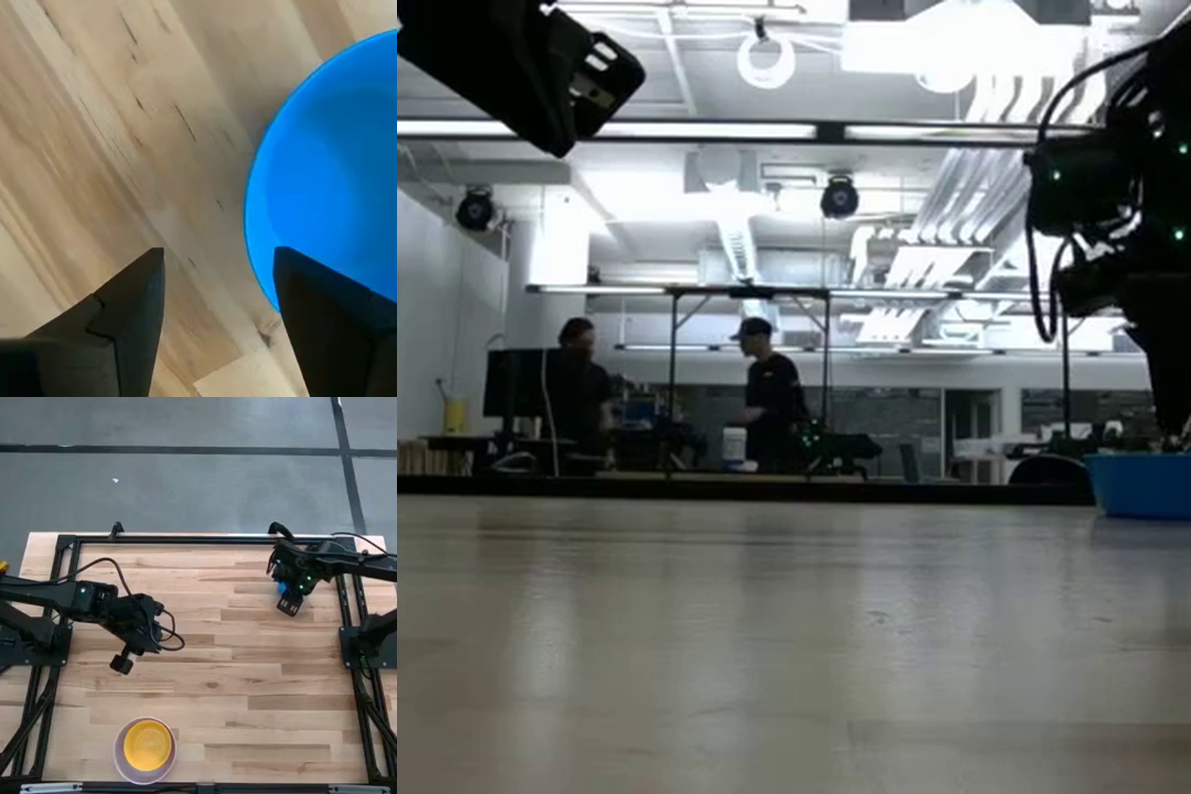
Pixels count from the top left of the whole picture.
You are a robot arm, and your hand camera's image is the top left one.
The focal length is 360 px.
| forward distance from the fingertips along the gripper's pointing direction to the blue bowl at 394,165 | 6.9cm |
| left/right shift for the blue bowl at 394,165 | right: 8.6cm |
